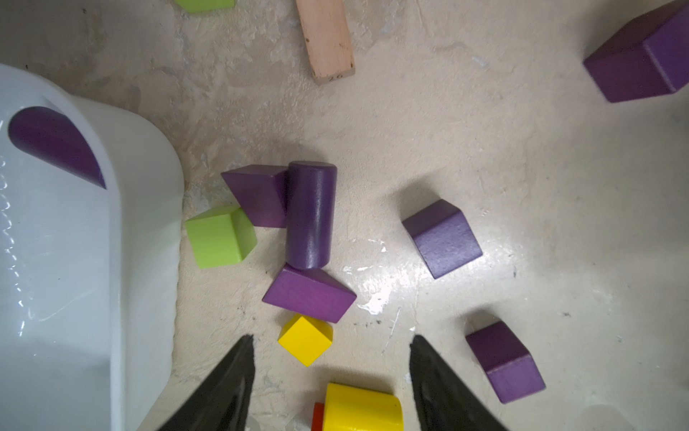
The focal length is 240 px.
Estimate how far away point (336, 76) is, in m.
0.140
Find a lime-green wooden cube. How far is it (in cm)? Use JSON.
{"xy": [221, 234], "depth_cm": 14.7}
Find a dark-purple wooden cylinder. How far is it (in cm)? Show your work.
Pixel: (312, 177)
Opposite edges: (306, 269), (312, 162)
Span in the image = sqrt((312 - 306)**2 + (269 - 162)**2) = 107 px
Actual span ~ 6.1 cm
Distance = focal length * actual span / span in the image = 240 * 6.1 / 107 = 13.7 cm
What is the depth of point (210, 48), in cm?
15.0
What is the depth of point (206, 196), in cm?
17.3
